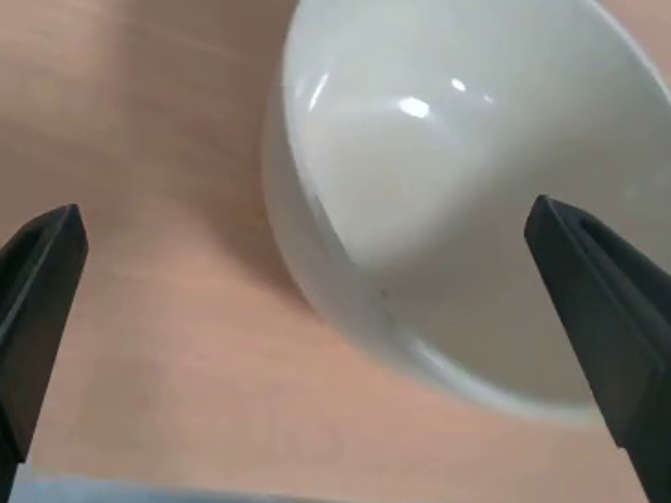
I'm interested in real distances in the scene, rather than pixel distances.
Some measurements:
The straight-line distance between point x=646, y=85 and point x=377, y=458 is thirteen centimetres.
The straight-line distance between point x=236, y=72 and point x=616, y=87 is eleven centimetres.
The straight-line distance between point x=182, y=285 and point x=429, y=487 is nine centimetres.
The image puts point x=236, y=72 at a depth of nineteen centimetres.
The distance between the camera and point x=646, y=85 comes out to eighteen centimetres.
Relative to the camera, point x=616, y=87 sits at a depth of eighteen centimetres.
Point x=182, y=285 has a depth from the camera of sixteen centimetres.
